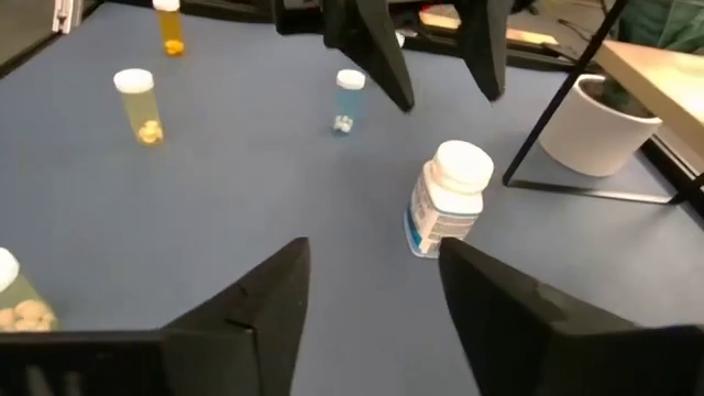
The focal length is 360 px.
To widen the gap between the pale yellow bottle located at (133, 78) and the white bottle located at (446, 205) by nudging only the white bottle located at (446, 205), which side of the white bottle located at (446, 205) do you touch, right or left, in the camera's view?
left
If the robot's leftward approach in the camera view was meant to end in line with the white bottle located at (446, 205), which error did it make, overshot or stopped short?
overshot
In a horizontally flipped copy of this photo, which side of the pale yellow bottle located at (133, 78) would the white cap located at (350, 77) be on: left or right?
left
